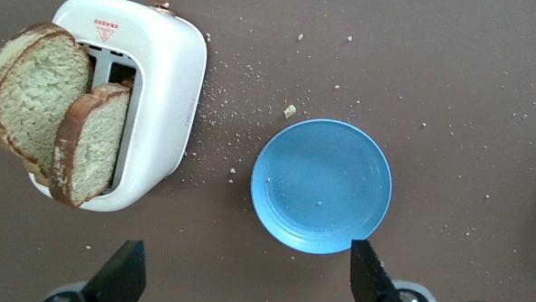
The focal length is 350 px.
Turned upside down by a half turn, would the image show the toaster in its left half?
no
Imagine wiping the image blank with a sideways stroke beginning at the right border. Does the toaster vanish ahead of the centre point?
no
